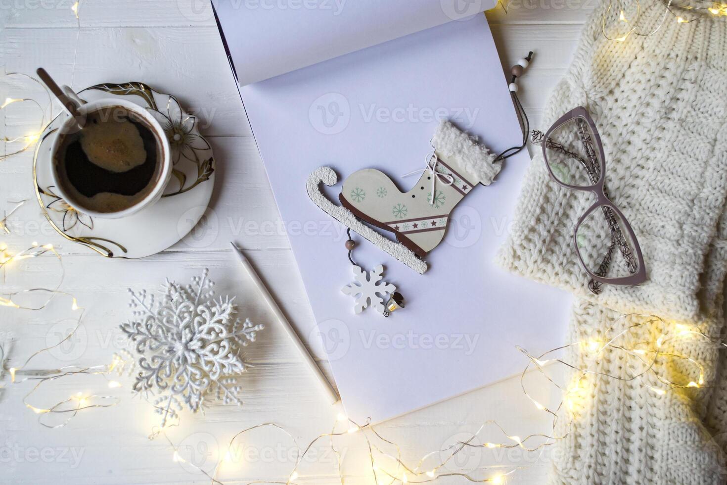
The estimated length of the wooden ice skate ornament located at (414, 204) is 140 mm.
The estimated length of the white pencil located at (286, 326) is 156 mm.
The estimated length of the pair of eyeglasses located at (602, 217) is 142 mm.
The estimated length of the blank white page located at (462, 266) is 294 mm.
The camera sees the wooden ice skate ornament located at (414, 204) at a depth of 482 mm.
